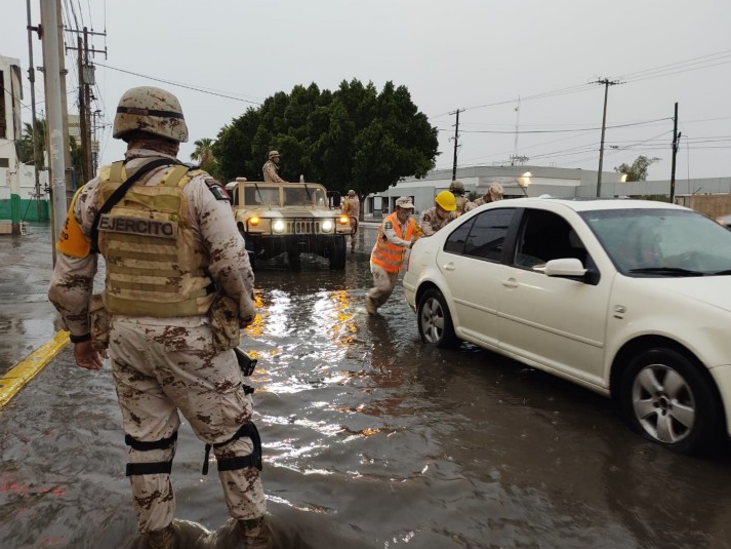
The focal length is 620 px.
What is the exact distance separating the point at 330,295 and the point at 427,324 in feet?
11.6

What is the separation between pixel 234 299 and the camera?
7.80 feet

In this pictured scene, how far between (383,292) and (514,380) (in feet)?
9.28

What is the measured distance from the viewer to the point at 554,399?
4471mm

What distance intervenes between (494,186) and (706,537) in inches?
285

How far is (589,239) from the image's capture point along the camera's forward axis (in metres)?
4.18

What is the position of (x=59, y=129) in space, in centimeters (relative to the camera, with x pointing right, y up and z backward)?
(-396, 187, -823)

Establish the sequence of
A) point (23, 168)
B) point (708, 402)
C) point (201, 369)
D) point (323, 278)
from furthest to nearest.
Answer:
point (23, 168) > point (323, 278) > point (708, 402) > point (201, 369)

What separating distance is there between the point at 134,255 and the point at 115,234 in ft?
0.33

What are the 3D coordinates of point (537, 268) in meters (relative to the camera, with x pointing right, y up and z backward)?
(1.24, 0.04, -4.48)

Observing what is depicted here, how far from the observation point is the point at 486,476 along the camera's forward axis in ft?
10.7

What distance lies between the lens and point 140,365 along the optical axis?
232 centimetres

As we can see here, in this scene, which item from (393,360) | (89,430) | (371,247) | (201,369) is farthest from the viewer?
(371,247)

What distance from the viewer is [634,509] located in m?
2.90

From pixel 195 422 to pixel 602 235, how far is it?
3.00m

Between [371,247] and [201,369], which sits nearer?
[201,369]

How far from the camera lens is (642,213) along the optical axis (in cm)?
442

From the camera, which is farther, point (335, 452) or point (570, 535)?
point (335, 452)

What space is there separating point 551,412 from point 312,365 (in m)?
2.12

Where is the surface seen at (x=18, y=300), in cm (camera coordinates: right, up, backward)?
(-457, -34, -836)

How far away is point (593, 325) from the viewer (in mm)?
3893

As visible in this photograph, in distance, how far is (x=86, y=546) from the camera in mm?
2622

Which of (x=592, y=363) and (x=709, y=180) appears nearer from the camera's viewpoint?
(x=592, y=363)
